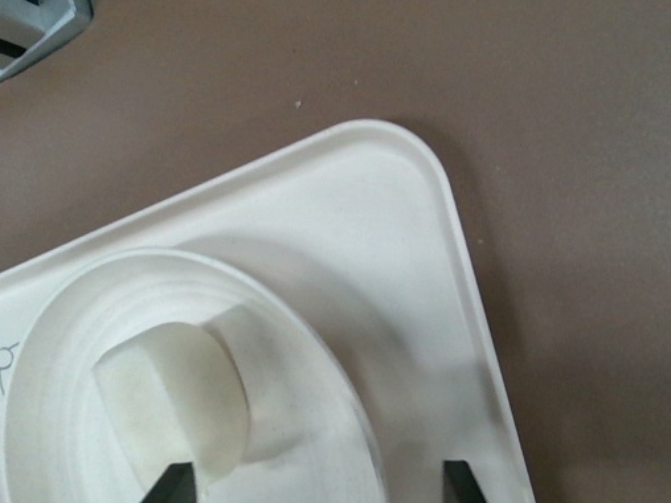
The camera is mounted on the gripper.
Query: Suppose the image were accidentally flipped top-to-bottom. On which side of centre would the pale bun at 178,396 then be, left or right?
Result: Left.
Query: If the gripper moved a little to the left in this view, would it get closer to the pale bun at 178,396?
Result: Yes.
